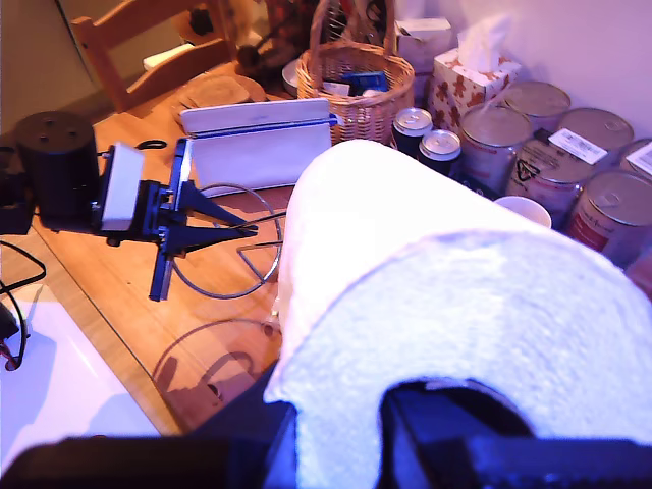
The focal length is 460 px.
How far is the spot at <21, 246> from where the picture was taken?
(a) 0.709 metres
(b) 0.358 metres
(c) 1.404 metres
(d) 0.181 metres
a
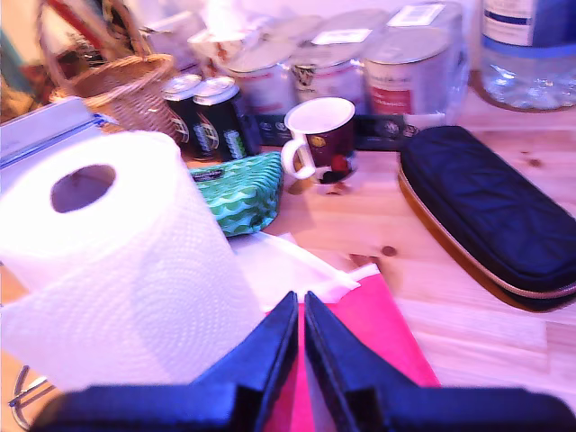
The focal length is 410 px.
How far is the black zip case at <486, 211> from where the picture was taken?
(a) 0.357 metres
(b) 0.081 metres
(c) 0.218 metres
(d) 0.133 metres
a
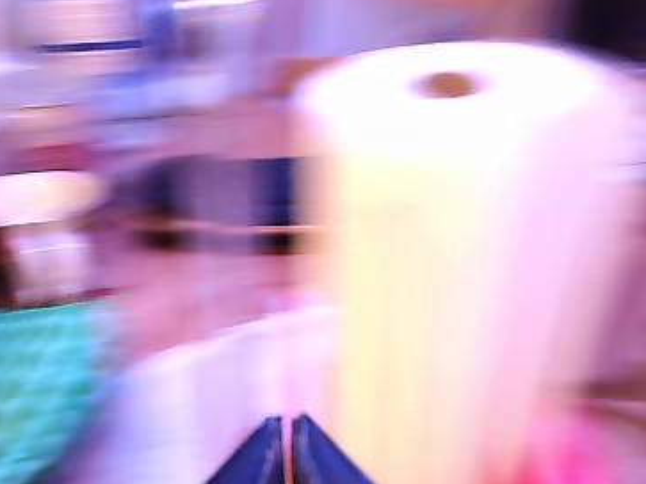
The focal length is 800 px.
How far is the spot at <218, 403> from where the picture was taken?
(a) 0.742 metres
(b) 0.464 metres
b
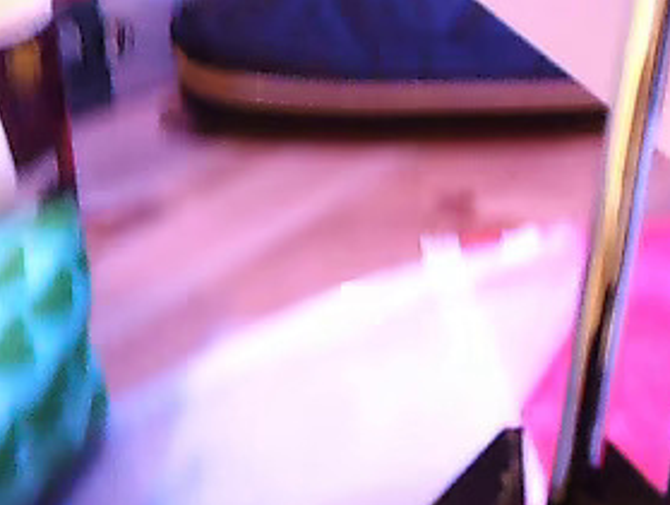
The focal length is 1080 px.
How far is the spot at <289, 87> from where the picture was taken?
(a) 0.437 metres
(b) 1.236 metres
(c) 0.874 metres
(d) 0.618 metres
a
